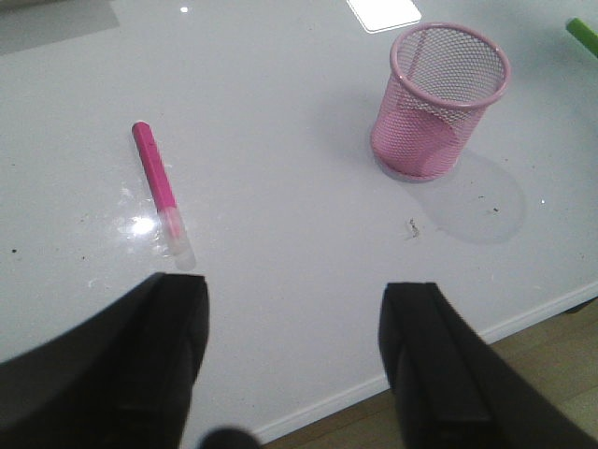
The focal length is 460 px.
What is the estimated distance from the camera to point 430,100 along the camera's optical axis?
0.32 m

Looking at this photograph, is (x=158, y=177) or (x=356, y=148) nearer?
(x=158, y=177)

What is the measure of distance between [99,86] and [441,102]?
318 millimetres

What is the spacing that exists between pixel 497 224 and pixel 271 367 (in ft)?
0.72

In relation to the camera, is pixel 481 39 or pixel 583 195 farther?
pixel 583 195

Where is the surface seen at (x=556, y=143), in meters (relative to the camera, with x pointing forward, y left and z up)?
(0.432, -0.240, 0.056)

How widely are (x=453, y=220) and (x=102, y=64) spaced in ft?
1.20

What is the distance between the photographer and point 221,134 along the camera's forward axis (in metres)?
0.42

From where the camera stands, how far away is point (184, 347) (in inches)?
3.53

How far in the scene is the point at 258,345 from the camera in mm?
325

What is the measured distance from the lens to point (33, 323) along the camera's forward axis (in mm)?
326

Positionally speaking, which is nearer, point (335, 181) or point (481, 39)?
point (481, 39)

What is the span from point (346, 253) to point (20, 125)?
12.25 inches

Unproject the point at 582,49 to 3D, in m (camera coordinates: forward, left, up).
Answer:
(0.502, -0.307, 0.168)

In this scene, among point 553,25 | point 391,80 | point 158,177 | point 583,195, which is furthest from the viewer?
point 553,25

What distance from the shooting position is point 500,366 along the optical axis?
0.08m

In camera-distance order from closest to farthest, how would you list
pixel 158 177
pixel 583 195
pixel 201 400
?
1. pixel 201 400
2. pixel 158 177
3. pixel 583 195

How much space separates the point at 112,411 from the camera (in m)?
0.08

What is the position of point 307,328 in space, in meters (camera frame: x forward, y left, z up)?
(0.333, -0.006, -0.091)

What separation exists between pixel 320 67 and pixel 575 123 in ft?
0.83

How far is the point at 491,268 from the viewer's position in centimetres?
36.3

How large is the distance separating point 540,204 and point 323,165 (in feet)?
0.62

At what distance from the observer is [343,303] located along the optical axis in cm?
34.4
